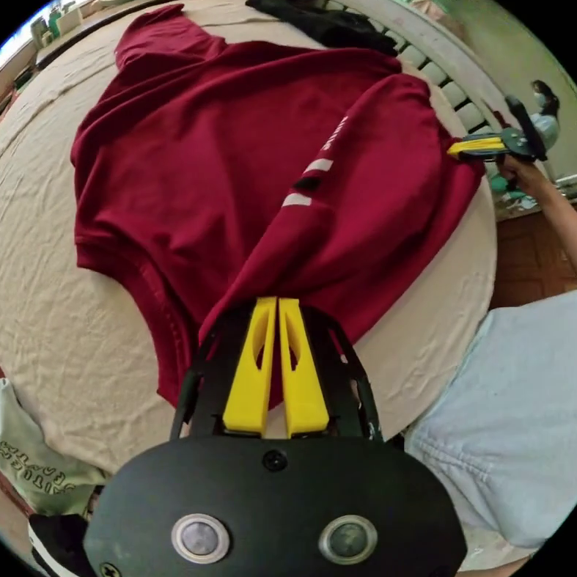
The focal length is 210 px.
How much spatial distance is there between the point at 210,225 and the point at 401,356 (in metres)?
0.267

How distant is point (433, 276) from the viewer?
0.260 meters

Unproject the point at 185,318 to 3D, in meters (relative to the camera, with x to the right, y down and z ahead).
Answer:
(-0.088, 0.025, 0.161)

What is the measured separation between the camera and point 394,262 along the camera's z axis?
0.227 metres

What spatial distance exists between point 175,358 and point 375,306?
210 millimetres

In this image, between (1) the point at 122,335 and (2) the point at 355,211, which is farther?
(2) the point at 355,211

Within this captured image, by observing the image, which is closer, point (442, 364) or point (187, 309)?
point (187, 309)

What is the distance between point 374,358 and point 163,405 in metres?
0.235

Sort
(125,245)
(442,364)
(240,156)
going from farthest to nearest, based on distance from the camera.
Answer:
(442,364), (240,156), (125,245)

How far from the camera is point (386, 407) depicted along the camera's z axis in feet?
0.746

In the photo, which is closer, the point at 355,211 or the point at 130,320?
the point at 130,320

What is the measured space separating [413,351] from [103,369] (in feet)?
1.204

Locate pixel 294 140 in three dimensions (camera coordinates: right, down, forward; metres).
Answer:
(0.009, -0.172, 0.206)

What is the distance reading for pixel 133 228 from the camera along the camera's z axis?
0.146 metres

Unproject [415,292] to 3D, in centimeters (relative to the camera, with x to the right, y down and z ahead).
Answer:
(16.9, 0.4, 24.6)

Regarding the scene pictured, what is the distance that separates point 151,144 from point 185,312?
187mm

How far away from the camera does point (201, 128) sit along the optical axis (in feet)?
0.573

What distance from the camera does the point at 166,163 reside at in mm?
164

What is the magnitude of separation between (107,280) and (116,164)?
124 millimetres

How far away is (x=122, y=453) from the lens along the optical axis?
0.137m

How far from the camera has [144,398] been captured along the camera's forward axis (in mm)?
153

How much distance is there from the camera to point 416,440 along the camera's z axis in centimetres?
23.2

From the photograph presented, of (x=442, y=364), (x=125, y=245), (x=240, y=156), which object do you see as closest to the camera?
(x=125, y=245)
